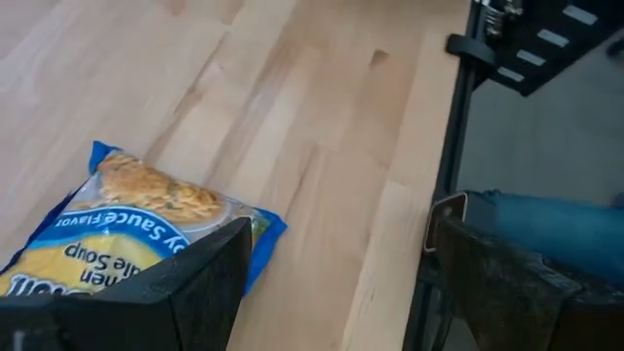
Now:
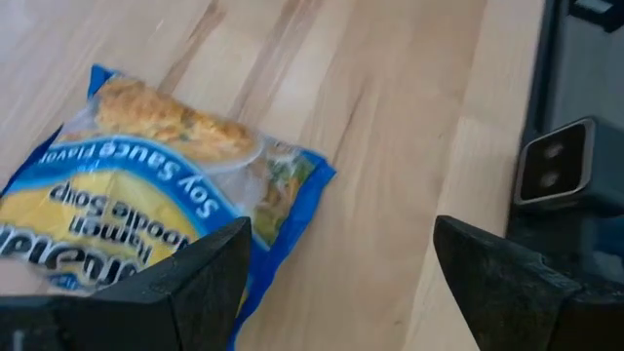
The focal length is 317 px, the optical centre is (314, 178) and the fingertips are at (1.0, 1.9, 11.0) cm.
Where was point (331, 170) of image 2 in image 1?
[283, 224]
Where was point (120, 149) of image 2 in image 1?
[120, 217]
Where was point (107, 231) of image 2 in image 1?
[109, 280]
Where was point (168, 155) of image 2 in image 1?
[156, 221]
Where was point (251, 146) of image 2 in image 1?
[219, 211]
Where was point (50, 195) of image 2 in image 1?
[65, 253]
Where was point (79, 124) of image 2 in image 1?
[86, 195]
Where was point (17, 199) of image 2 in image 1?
[36, 255]
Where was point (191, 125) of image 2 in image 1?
[174, 195]
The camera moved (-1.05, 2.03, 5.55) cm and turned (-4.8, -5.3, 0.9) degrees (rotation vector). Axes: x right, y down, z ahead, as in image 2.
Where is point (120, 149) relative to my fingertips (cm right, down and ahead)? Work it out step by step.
Match in image 1: (120, 217)
Lens distortion: small
Without the rotation = (120, 217) rotated by (4.8, 5.3, -0.9) degrees = (160, 192)
Parallax in y = 192 − 149 = 43 px
Pixels from centre = 192 − 178 = 14 px
Depth = (focal length × move down − pixels from centre × move ahead) / parallax = (317 × 2.03 − 14 × 5.55) / 43 = (643.51 − 77.7) / 43 = 565.81 / 43 = 13.2 cm
Right of the camera = (x − centre x) × depth / focal length = (120 − 314) × 13.2 / 317 = -8.1 cm
Down from the camera = (y − centre y) × depth / focal length = (149 − 178) × 13.2 / 317 = -1.2 cm
Offset = (right, down, depth) − fingertips = (-8.1, -1.2, 13.2) − (1.0, 1.9, 11.0) = (-9.1, -3.1, 2.2) cm
If I closed now, would that point be between the fingertips? no
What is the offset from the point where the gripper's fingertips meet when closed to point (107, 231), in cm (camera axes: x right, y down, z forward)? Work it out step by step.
Match in image 1: (109, 280)
Lens distortion: small
Without the rotation = (109, 280) rotated by (4.8, 5.3, -0.9) degrees = (154, 250)
Parallax in x = 154 − 107 = 47 px
Pixels from centre = 154 − 314 = -160 px
Depth = (focal length × move right − pixels from centre × move ahead) / parallax = (317 × (-1.05) − (-160) × 5.55) / 47 = (-332.85 − (-888)) / 47 = 555.15 / 47 = 11.8 cm
Right of the camera = (x − centre x) × depth / focal length = (107 − 314) × 11.8 / 317 = -7.7 cm
Down from the camera = (y − centre y) × depth / focal length = (231 − 178) × 11.8 / 317 = 2.0 cm
Offset = (right, down, depth) − fingertips = (-7.7, 2.0, 11.8) − (1.0, 1.9, 11.0) = (-8.7, 0.1, 0.8) cm
If I closed now, would that point be between the fingertips? no
